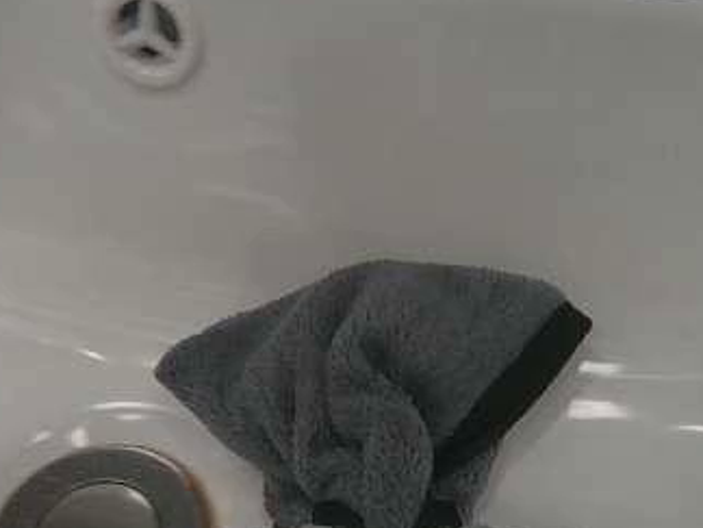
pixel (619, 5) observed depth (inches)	8
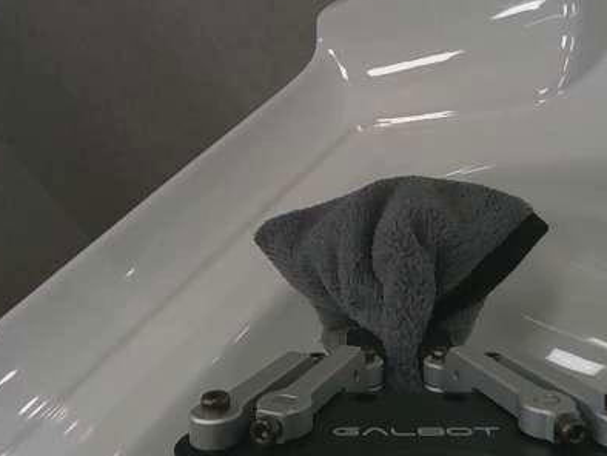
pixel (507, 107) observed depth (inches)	12
